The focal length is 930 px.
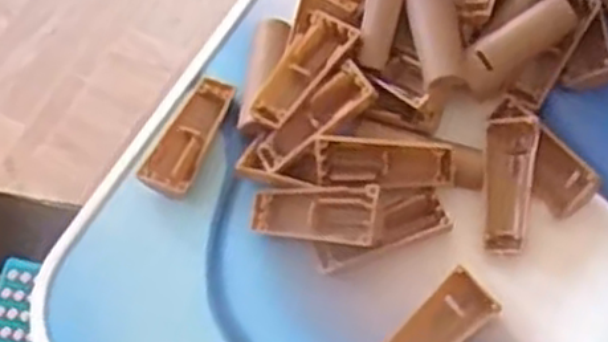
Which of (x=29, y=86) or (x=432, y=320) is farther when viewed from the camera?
(x=29, y=86)

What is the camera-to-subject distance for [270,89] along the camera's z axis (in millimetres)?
358

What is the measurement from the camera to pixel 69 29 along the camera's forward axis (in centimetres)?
109.6

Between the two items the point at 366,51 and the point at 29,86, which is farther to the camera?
the point at 29,86

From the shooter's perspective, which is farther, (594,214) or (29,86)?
(29,86)

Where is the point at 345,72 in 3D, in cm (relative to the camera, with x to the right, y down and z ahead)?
(1.6, -3.7, 35.0)

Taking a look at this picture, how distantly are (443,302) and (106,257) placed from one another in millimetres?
128

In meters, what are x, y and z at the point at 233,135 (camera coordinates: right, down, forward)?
(-0.027, -0.014, 0.371)

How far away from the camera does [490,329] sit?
319 mm

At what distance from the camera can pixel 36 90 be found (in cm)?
108.1

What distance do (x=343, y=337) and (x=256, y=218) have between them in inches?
2.19

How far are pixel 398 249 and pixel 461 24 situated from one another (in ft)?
0.307

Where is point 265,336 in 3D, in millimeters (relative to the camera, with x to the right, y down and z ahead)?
(-13, 59, 339)

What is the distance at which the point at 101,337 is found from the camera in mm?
351

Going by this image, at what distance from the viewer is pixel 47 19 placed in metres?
1.086

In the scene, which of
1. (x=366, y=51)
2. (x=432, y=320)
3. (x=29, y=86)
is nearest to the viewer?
(x=432, y=320)

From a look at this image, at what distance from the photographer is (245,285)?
1.141ft

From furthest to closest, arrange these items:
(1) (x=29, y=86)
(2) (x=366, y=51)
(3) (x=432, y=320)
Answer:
1. (1) (x=29, y=86)
2. (2) (x=366, y=51)
3. (3) (x=432, y=320)

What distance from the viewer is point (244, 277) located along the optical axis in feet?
1.145

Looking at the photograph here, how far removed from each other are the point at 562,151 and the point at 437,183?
48 millimetres

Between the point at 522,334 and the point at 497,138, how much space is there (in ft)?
0.240

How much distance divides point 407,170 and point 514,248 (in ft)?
0.159

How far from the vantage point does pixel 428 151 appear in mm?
337
